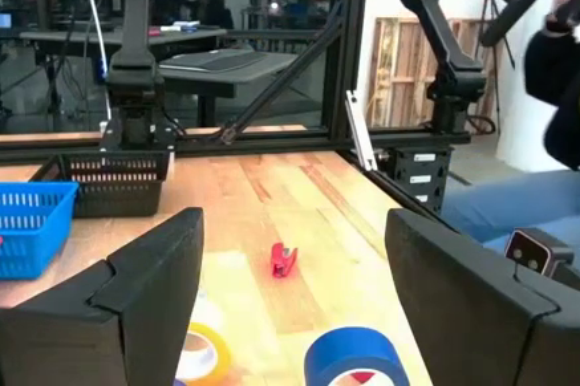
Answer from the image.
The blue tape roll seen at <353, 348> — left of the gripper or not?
Nope.
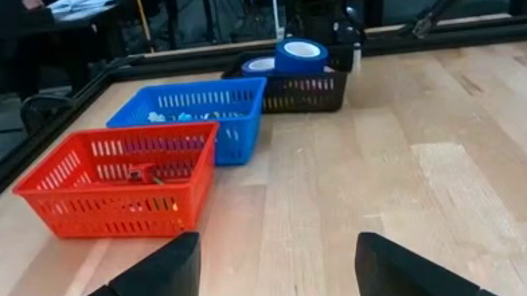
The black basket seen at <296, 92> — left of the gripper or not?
Nope.
